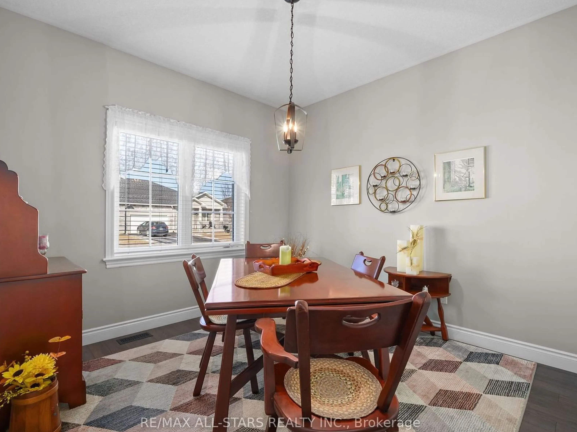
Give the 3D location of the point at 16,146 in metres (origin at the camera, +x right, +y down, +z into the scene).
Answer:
(-2.13, -0.55, 2.40)

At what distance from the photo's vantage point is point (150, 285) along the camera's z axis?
3208 mm

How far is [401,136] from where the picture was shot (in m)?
3.43

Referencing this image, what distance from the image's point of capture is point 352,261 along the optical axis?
376 cm

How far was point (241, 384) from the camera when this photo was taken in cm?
162

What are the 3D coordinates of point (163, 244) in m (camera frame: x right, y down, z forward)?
(-1.35, 0.31, 3.36)

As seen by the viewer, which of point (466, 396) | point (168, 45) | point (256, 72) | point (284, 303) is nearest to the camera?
point (284, 303)

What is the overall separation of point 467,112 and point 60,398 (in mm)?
3800

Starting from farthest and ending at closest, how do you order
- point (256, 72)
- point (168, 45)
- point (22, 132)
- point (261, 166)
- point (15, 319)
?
1. point (261, 166)
2. point (256, 72)
3. point (168, 45)
4. point (22, 132)
5. point (15, 319)

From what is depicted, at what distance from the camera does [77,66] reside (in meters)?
2.72

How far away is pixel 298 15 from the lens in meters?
2.53

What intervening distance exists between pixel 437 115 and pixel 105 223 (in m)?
3.39

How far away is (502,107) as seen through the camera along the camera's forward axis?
2.77 metres

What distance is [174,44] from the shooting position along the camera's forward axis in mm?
2917

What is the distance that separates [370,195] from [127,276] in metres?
2.74

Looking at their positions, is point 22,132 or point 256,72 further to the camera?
point 256,72

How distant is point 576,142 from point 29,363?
3.78 metres

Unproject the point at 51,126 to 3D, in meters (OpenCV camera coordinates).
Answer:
(-1.99, -0.75, 2.58)

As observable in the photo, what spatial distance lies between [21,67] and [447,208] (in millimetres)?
3865

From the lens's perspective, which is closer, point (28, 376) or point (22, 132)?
point (28, 376)

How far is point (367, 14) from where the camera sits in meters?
2.53

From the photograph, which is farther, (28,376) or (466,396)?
(466,396)

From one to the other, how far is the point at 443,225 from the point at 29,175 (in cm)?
367
